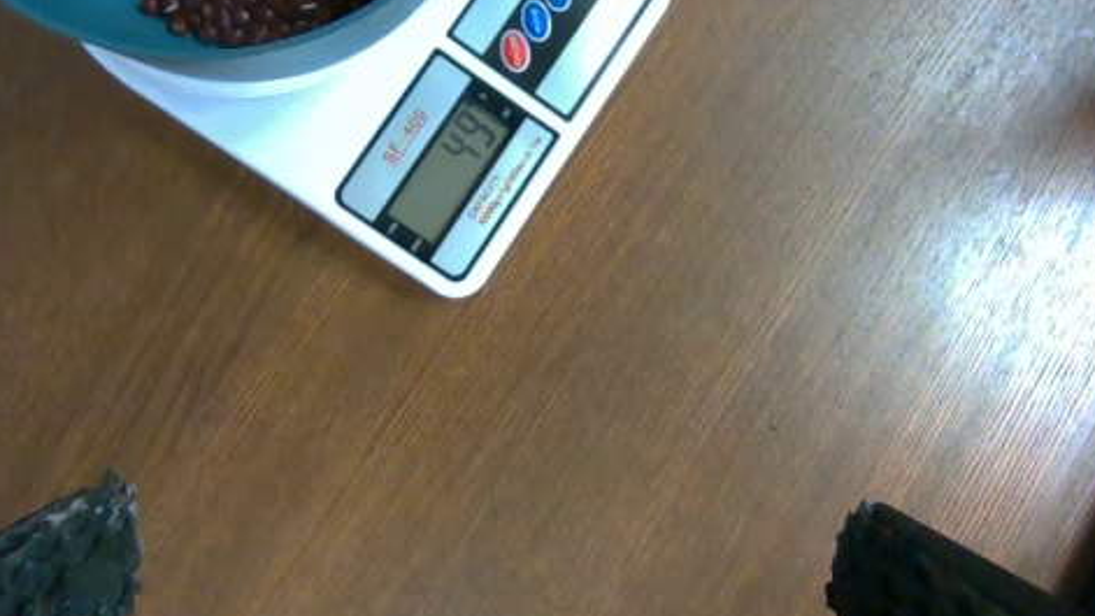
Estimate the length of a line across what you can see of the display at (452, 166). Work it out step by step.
Physical size ~ 5.2 cm
Edges: (410, 227), (490, 112)
Apparent size = sqrt((490 - 410)**2 + (227 - 112)**2) = 140 px
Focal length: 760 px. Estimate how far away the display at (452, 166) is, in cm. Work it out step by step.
Distance from the camera = focal length * physical size / apparent size = 760 * 5.2 / 140 = 28.2 cm
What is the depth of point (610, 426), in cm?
28.9
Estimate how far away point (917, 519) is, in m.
0.291
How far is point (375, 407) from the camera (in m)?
0.285
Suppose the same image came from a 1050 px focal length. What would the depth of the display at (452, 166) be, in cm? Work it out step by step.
Distance from the camera = focal length * physical size / apparent size = 1050 * 5.2 / 140 = 39.0 cm
